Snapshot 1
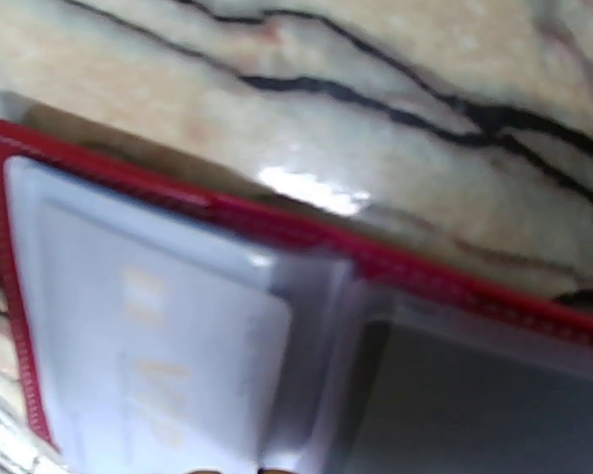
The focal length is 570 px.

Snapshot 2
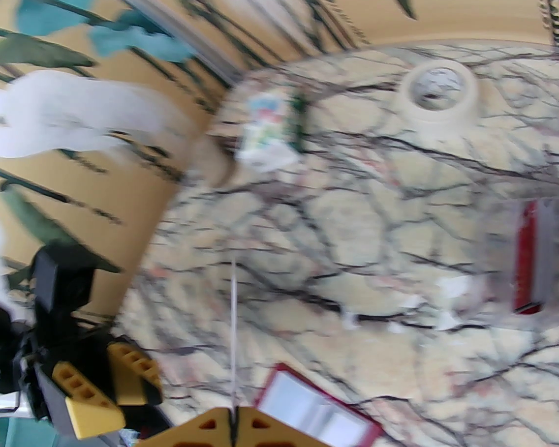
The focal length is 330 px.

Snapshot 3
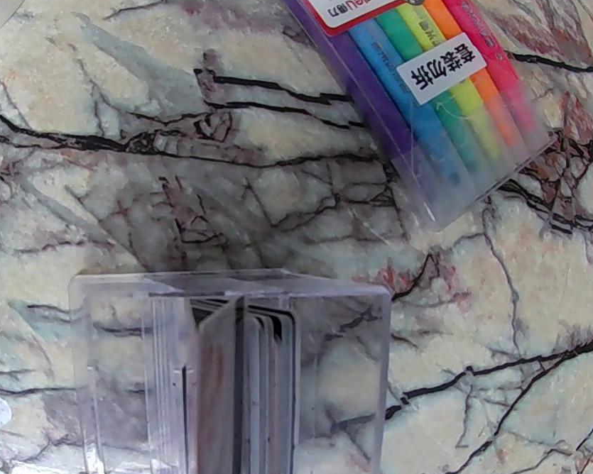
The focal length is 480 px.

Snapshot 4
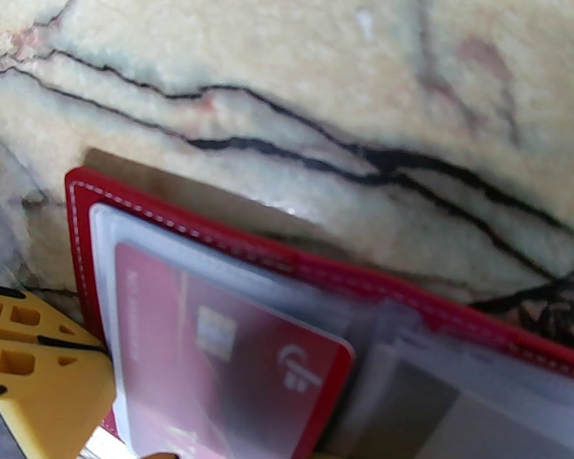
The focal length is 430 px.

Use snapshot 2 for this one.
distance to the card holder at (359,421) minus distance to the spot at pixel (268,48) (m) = -0.406
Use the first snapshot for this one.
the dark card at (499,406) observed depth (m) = 0.080
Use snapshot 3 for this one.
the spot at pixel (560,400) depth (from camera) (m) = 0.244
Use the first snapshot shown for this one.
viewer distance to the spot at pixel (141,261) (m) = 0.094
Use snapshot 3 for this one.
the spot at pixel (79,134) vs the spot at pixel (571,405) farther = spot at pixel (571,405)
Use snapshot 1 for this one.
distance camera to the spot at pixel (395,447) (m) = 0.091
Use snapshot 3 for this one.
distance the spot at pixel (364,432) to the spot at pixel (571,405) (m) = 0.150
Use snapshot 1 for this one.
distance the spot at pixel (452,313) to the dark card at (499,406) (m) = 0.018
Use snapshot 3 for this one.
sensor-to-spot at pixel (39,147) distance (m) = 0.186
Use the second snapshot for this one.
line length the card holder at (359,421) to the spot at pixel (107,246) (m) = 0.640
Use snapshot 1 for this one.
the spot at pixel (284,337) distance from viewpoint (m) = 0.088
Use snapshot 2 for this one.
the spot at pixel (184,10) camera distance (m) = 0.632
